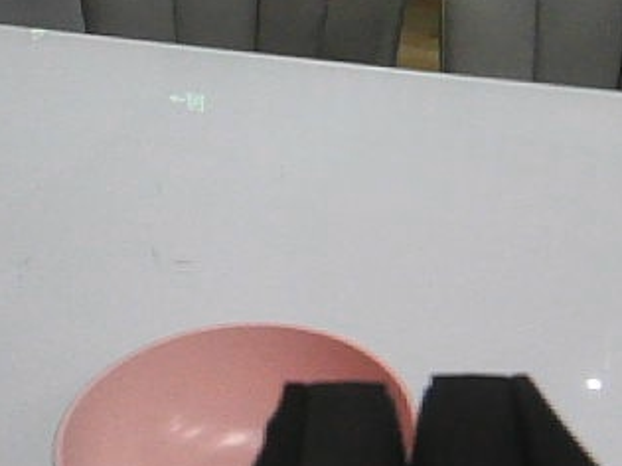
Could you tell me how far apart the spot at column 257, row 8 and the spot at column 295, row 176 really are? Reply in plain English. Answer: My estimate is 0.762 meters.
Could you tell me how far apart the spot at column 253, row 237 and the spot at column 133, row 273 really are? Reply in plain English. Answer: My estimate is 0.081 meters.
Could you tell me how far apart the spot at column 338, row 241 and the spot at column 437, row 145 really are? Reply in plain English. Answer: My estimate is 0.175 meters.
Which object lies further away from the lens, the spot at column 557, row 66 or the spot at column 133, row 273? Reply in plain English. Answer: I'd go with the spot at column 557, row 66.
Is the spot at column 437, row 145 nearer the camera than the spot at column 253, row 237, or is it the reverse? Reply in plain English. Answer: The spot at column 253, row 237 is nearer the lens.
